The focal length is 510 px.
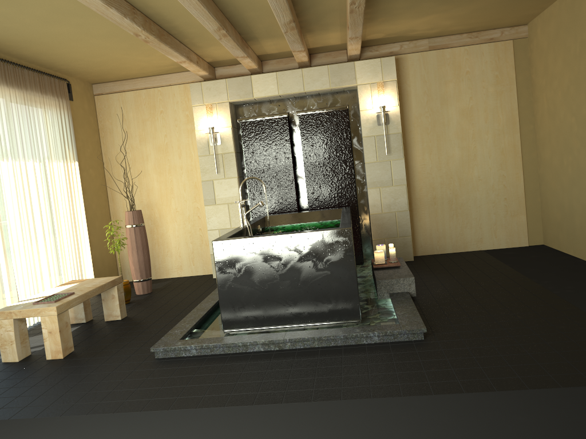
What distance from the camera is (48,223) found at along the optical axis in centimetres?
532

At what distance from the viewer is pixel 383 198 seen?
19.9 feet

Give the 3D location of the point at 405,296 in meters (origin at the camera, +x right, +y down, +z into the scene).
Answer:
(0.93, 0.70, 4.21)

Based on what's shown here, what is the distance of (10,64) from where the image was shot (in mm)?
4995

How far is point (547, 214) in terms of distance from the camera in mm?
6014

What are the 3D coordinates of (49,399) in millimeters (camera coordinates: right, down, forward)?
(-1468, 1132, 3060)

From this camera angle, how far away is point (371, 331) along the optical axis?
3406 millimetres

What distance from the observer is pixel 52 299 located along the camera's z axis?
4.07 metres

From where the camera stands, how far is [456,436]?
2.16m

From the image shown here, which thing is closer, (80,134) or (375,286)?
(375,286)

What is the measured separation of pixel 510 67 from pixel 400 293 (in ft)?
11.3

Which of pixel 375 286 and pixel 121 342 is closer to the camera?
pixel 121 342

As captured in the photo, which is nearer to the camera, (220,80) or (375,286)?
(375,286)

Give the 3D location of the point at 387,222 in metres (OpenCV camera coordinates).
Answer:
(1.13, 0.12, 6.08)

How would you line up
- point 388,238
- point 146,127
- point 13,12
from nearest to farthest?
1. point 13,12
2. point 388,238
3. point 146,127

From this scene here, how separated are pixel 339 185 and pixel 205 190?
5.43ft

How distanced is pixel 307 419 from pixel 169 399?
87cm

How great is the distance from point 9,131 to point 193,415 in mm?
3619

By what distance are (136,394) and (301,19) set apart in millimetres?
3621

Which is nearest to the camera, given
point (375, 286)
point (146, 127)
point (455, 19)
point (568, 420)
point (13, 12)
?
point (568, 420)

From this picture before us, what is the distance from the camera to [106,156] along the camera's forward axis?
265 inches

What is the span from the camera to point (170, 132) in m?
6.61

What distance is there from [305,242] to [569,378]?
6.20 feet
